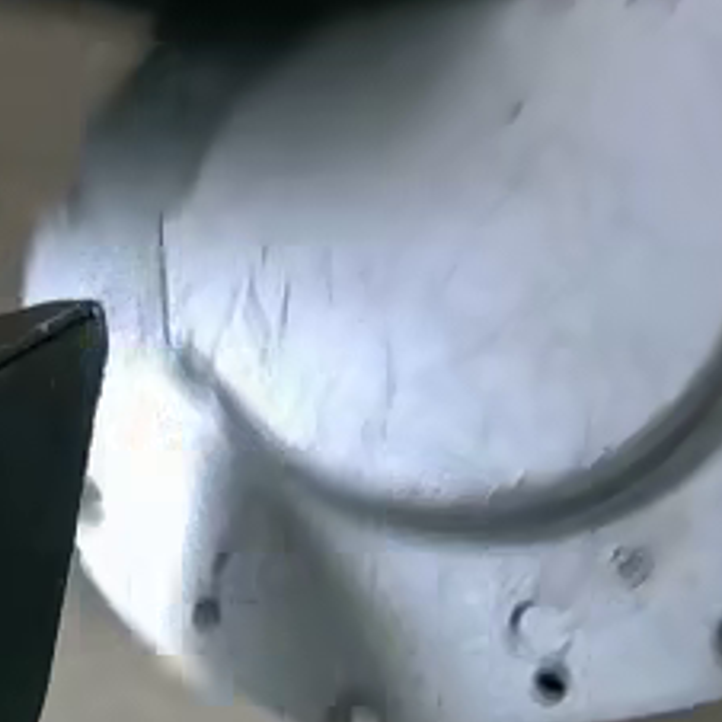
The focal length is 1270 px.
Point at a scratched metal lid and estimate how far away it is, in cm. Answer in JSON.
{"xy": [525, 410], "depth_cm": 11.5}
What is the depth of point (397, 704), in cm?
11.3
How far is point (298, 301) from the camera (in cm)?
12.3
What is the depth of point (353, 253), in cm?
12.3
